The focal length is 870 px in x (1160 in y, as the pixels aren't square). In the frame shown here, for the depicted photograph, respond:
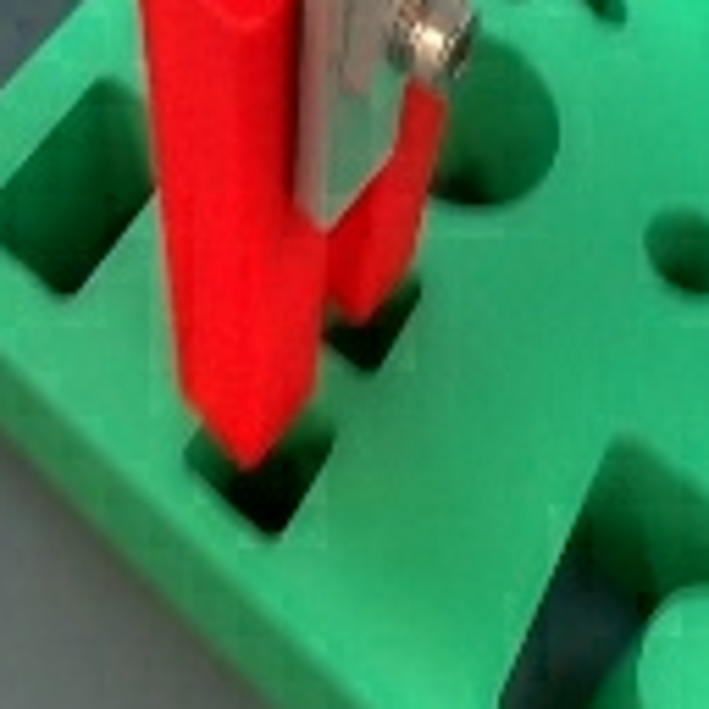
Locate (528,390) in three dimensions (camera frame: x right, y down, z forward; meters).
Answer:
(0.040, 0.006, 0.212)

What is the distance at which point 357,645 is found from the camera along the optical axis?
183 millimetres

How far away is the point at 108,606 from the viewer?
229mm

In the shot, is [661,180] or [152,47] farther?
[661,180]

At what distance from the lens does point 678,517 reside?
0.708ft

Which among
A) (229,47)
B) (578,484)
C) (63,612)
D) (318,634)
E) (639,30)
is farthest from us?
(639,30)

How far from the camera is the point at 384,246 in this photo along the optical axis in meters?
0.192

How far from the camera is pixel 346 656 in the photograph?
0.182 metres

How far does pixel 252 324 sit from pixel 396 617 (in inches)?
2.39

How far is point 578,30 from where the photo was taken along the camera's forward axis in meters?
0.263

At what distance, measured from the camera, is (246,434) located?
0.183 m

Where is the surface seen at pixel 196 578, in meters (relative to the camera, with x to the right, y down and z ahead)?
(-0.037, 0.039, 0.200)

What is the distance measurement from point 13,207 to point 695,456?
0.581 ft

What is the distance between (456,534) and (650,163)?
10.2 centimetres

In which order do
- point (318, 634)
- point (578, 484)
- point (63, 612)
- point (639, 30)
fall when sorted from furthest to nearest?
point (639, 30) > point (63, 612) > point (578, 484) > point (318, 634)

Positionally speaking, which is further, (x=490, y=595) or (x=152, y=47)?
(x=490, y=595)

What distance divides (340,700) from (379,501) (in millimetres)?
33

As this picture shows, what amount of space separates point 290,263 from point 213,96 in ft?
0.122

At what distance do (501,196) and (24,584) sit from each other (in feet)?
0.563

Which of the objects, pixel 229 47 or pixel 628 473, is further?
pixel 628 473

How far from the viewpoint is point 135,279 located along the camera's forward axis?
0.698ft

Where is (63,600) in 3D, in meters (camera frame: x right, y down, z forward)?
(-0.078, 0.050, 0.228)

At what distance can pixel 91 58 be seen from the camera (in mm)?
242
